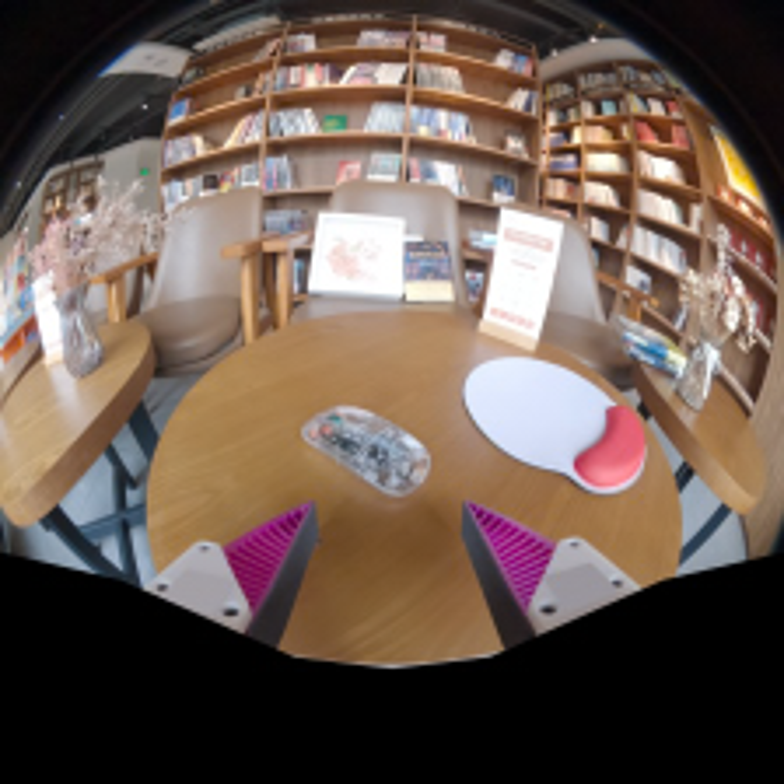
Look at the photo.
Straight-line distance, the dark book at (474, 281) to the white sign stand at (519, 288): 158.0cm.
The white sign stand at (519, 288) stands 20.9cm high.
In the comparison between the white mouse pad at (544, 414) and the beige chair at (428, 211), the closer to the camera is the white mouse pad.
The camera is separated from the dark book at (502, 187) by 164.6cm.
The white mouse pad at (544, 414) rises 2.3cm from the work surface.
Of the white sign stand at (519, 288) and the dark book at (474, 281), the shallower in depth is the white sign stand.
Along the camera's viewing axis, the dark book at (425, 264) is 93.4cm out.
